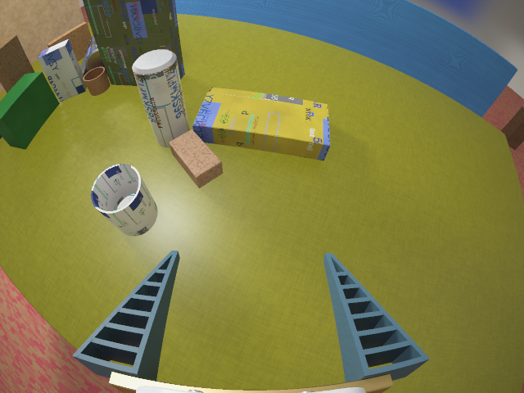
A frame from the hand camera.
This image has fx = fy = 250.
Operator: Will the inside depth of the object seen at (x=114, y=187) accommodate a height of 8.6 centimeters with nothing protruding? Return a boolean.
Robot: False
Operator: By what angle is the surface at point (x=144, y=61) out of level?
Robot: 0 deg.
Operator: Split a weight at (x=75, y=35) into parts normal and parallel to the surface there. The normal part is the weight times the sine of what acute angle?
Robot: 1 deg.
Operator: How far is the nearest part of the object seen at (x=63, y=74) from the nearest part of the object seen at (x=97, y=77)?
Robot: 1.3 centimeters.
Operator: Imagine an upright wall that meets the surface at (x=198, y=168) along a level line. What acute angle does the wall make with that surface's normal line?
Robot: 0 deg.
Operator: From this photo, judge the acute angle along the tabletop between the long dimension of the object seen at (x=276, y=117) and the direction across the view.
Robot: 8 deg.
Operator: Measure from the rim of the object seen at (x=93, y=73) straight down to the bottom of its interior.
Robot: 3.7 centimeters.
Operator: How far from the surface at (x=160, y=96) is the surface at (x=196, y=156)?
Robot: 8.8 centimeters.
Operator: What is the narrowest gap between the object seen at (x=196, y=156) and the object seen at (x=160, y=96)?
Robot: 0.4 centimeters.
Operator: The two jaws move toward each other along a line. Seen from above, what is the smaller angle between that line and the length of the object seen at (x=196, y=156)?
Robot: 50 deg.
